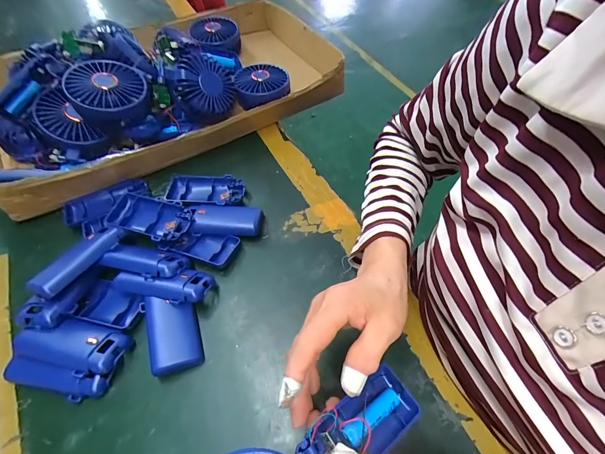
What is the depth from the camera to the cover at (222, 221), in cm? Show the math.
Edges: (192, 219), (263, 222)
True size parallel to the image plane: about 8.6 cm
Size in the image = sqrt((263 - 192)^2 + (222 - 219)^2) = 71 px
Focal length: about 310 px
Depth = focal length * true size / size in the image = 310 * 8.6 / 71 = 37.5 cm
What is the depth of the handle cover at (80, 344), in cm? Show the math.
Edges: (21, 330), (121, 356)
True size parallel to the image plane: about 9.7 cm
Size in the image = sqrt((121 - 21)^2 + (356 - 330)^2) = 103 px
Depth = focal length * true size / size in the image = 310 * 9.7 / 103 = 29.2 cm
